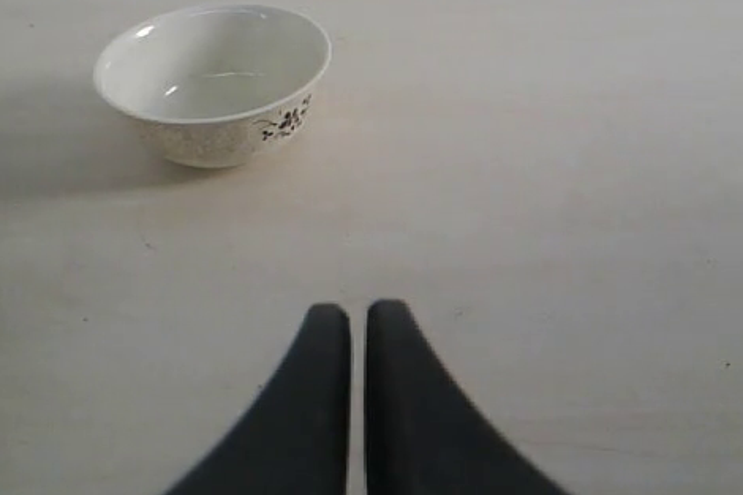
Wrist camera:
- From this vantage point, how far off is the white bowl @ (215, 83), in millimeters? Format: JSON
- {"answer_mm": 473}
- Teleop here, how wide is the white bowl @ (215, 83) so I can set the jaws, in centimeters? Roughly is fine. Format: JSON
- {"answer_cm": 11}
